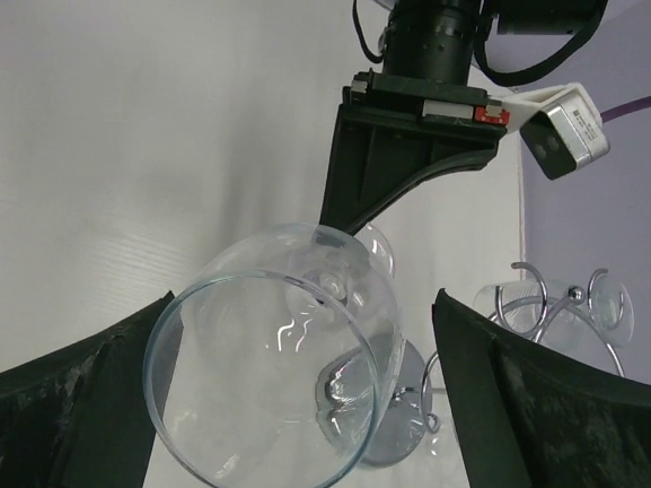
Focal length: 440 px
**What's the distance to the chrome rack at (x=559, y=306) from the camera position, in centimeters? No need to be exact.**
about 28cm

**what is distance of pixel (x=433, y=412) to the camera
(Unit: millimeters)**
about 529mm

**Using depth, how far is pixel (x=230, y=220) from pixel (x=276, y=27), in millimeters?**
about 254mm

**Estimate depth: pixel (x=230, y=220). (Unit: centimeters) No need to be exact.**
about 45cm

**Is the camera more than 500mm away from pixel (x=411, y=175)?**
nope

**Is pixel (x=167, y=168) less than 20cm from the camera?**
nope

